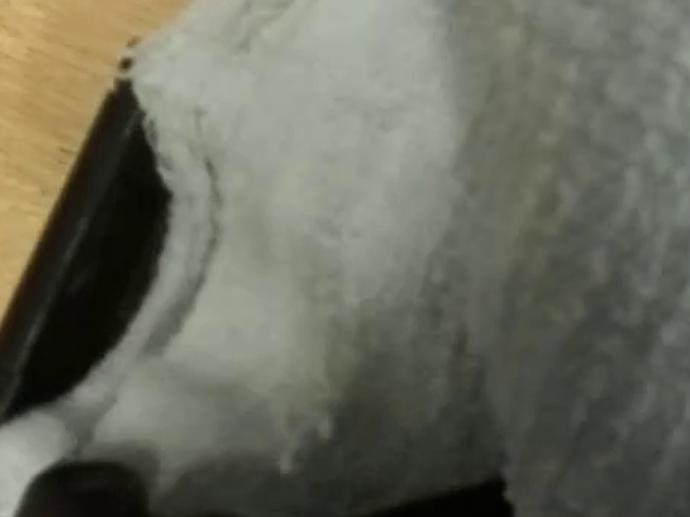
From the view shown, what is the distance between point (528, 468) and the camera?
12.4 centimetres

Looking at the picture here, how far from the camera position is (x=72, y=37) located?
0.896 ft

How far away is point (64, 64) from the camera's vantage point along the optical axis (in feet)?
0.897

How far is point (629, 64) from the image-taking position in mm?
114
